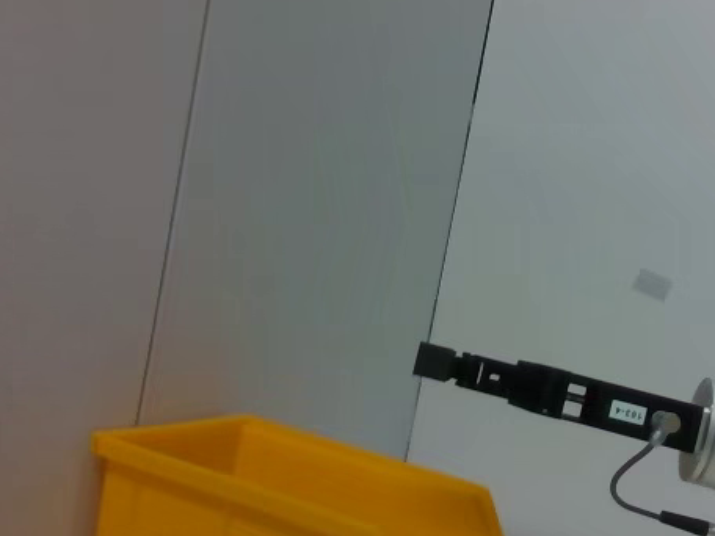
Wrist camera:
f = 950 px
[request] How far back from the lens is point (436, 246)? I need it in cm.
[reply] Estimated at 89.4 cm.
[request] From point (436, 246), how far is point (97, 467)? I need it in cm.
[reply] Roughly 43.8 cm.
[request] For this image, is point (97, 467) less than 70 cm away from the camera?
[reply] Yep.
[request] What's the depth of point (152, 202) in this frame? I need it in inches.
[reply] Around 21.4 in.
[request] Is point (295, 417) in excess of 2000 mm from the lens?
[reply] Nope.
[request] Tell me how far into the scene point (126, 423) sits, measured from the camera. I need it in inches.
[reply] It's 21.8 in away.
